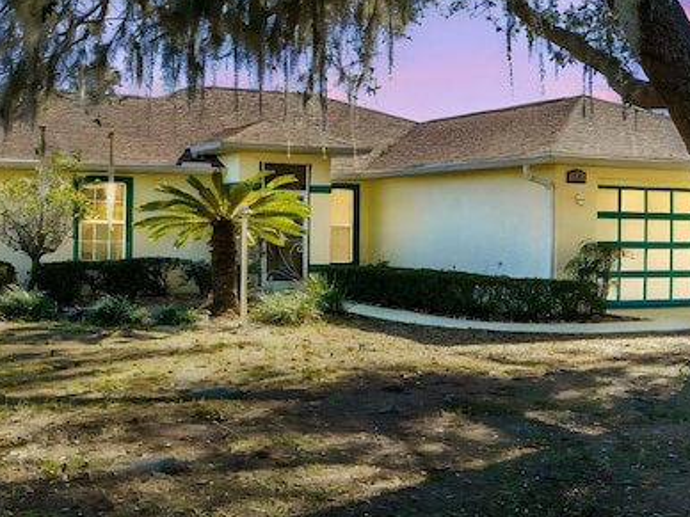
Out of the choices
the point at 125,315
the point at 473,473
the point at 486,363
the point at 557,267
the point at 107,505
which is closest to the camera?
the point at 107,505

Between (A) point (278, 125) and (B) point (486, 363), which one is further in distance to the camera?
(A) point (278, 125)

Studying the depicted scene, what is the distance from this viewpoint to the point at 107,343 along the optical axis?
9916 millimetres

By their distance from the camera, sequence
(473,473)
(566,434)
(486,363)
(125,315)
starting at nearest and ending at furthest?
(473,473) < (566,434) < (486,363) < (125,315)

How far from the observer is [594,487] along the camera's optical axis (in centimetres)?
495

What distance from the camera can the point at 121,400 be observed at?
6678 millimetres

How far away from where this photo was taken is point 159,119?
1918 cm

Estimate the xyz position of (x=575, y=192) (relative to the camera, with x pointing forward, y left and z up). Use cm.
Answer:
(1450, -387, 112)

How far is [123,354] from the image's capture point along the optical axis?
9.12 metres

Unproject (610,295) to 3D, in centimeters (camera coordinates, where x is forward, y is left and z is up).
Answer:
(1538, -469, -65)

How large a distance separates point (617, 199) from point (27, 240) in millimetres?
10237

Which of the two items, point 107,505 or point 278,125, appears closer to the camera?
point 107,505

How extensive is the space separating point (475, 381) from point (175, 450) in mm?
3615

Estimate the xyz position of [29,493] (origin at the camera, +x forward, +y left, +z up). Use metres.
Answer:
(4.36, 1.62, -1.21)

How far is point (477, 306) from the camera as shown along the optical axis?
45.4 feet

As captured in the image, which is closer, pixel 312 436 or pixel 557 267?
pixel 312 436

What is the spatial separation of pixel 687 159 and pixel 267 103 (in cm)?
928

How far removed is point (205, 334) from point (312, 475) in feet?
20.0

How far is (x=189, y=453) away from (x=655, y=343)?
7.74m

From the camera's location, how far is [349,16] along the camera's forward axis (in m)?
9.37

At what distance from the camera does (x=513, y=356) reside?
32.5ft

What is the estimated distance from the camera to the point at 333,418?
6331mm

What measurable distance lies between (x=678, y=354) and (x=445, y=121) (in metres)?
11.0
